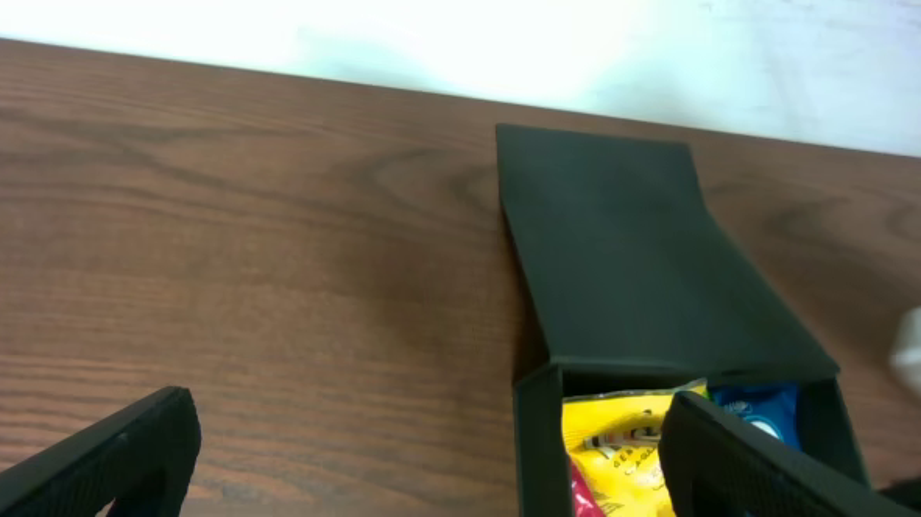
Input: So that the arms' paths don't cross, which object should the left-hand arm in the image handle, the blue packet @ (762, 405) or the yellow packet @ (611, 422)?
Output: the yellow packet
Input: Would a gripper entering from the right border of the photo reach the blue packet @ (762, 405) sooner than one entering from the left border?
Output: yes
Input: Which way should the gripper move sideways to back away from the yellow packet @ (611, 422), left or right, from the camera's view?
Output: left
